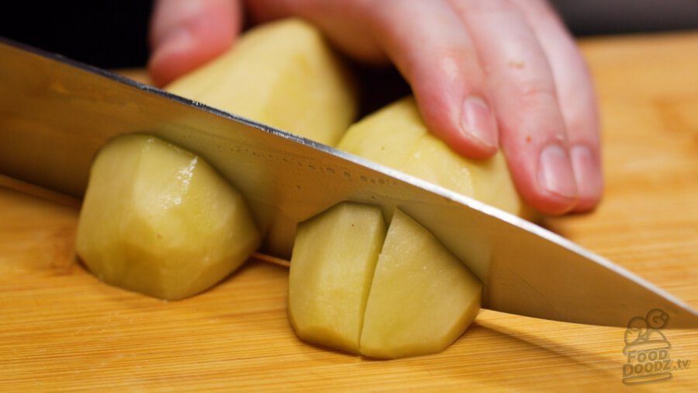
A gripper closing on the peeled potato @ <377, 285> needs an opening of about 5.1 cm.
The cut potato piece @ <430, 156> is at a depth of 30.8 cm.
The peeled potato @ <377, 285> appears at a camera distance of 28.5 cm.
